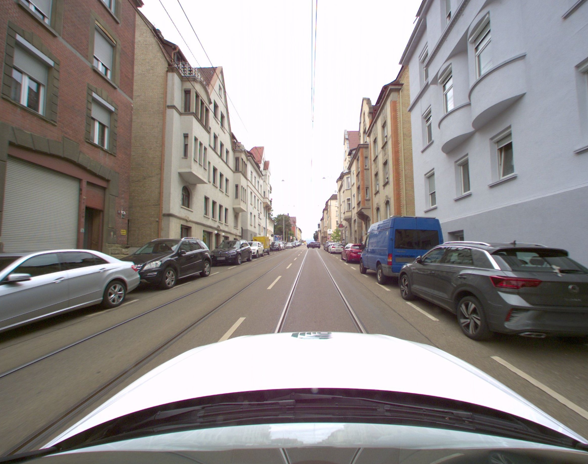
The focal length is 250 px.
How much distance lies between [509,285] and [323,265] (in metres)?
12.4

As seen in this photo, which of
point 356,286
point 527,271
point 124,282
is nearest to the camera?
point 527,271

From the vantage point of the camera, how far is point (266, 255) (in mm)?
27448

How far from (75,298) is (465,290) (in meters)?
7.50

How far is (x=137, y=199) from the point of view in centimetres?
1645

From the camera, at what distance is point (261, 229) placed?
149ft

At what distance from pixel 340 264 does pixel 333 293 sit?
899 cm

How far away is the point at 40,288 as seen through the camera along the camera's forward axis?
4587mm

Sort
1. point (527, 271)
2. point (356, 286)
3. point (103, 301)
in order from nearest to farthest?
point (527, 271) → point (103, 301) → point (356, 286)

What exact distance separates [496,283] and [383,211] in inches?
692

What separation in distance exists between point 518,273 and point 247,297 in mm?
5734

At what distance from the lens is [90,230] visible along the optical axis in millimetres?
11214

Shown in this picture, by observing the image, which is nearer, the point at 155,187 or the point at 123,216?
the point at 123,216

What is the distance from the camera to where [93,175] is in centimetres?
1081

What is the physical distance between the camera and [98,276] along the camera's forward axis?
19.0ft

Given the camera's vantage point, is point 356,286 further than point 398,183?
No

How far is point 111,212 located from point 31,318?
8.25 meters

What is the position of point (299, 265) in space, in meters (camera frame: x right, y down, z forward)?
(0.41, 2.09, 15.33)

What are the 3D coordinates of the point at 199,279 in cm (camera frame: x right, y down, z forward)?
(-392, 197, 1044)

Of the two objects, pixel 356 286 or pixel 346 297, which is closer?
pixel 346 297

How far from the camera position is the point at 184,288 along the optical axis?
28.1 ft

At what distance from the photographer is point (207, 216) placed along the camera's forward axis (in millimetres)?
22265

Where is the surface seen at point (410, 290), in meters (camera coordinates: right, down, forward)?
(2.98, 1.49, 6.07)
